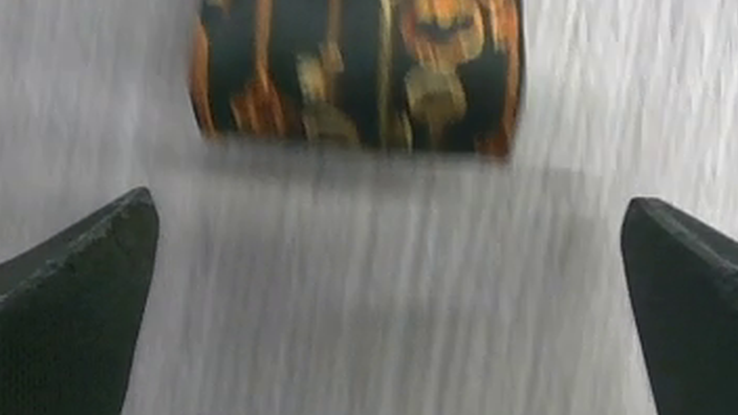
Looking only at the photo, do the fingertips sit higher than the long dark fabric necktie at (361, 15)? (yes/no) no
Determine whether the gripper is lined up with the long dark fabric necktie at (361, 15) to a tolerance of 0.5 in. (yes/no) no
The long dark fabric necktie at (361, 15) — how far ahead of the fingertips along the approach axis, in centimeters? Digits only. 2.7
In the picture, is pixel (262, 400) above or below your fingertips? below
